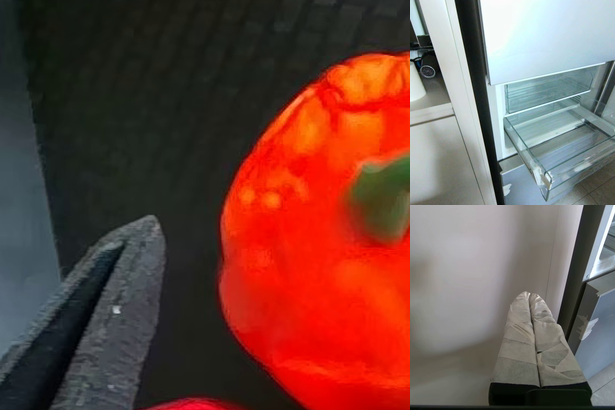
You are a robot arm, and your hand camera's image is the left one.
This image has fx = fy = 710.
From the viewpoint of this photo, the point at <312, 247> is 12.2 centimeters away.
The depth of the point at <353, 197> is 11.8 centimeters.
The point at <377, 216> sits 11.5 centimeters from the camera.
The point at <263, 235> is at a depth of 12.8 centimeters.
